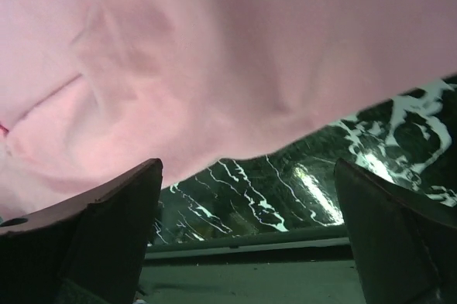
tcp to the pink cloth at x=188, y=52 along the approach axis, how far
5.3 centimeters.

The pink cloth at x=188, y=52 left of the gripper?
Yes.

